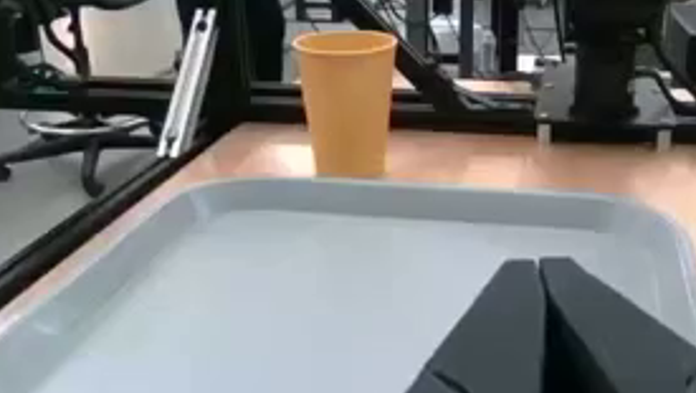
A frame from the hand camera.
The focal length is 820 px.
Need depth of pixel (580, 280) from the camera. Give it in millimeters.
From where the picture was taken, pixel (580, 280) is about 97 mm away.
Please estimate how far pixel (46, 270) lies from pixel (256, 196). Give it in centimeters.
distance from pixel (46, 270) to pixel (256, 196) is roughly 14.8 cm
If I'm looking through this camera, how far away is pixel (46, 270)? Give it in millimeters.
Pixel (46, 270) sits 570 mm from the camera.
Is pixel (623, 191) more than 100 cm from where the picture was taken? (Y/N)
N.
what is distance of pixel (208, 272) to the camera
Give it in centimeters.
Pixel (208, 272) has a depth from the camera of 54.7 cm.
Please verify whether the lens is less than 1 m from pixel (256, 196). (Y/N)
Y.
